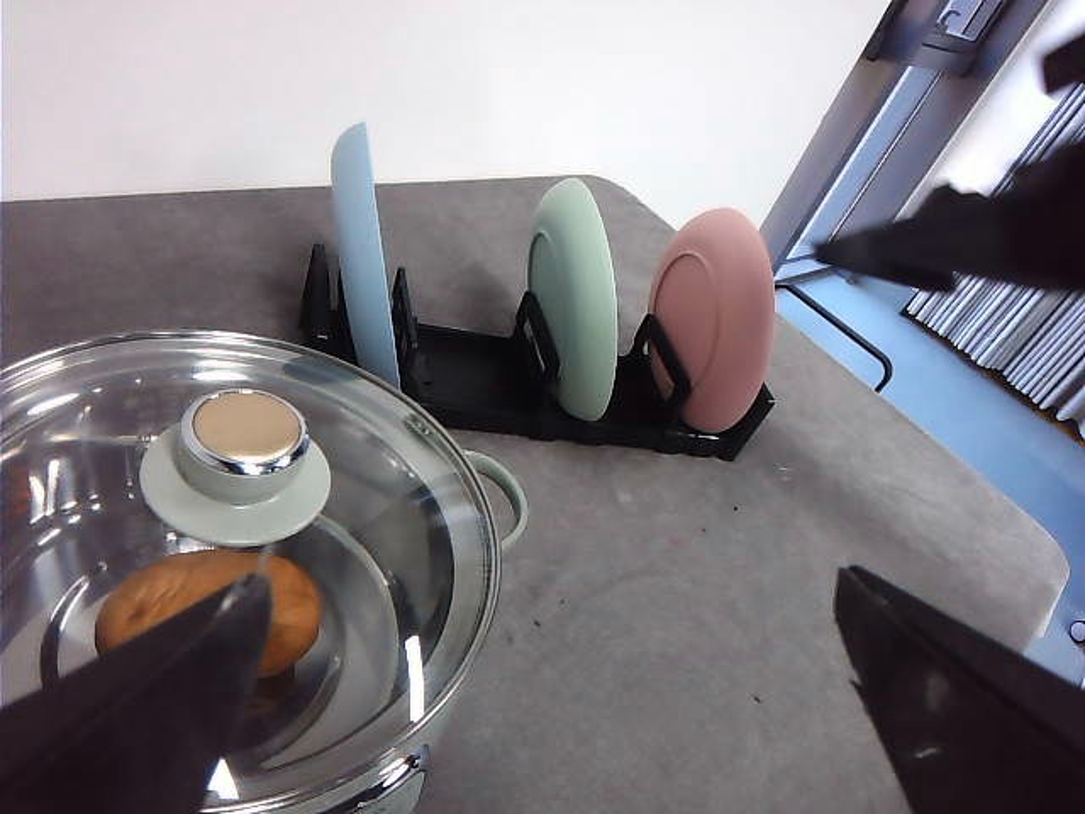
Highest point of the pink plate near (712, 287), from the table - 20.0 cm
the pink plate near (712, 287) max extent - 19.2 cm
